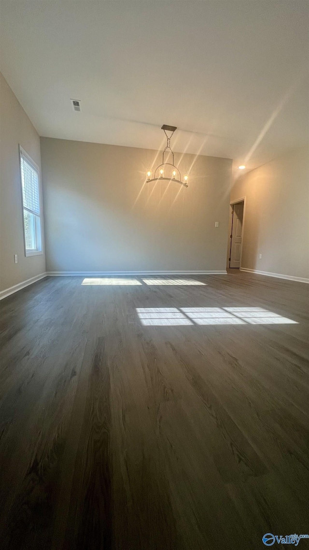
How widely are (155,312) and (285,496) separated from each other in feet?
5.80

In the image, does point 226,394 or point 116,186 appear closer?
point 226,394

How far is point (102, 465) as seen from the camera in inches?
27.9

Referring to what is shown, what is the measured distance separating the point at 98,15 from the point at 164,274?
422 centimetres

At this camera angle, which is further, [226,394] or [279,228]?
[279,228]

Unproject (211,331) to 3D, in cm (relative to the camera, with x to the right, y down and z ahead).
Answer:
(49, 49, 186)

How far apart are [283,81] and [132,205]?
3252 mm

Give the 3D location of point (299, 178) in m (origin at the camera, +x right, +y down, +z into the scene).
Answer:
(3.19, -2.13, 4.79)

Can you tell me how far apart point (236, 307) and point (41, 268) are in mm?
3875

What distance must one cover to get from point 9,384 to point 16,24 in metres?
3.35

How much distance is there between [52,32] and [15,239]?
2.45 meters

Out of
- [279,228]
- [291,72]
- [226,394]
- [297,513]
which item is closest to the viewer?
[297,513]

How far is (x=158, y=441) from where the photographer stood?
31.4 inches

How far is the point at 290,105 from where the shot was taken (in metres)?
3.32

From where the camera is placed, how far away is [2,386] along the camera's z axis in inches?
43.2

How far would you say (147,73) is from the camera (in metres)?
2.75

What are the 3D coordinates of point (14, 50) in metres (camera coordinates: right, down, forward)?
(-1.60, -2.57, 2.49)

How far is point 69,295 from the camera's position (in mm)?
3047

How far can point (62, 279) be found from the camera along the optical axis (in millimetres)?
4367

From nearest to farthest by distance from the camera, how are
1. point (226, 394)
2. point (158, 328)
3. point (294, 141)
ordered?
1. point (226, 394)
2. point (158, 328)
3. point (294, 141)

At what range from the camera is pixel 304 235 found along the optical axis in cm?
471

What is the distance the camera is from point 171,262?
548cm

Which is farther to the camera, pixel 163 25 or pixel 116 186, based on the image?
pixel 116 186
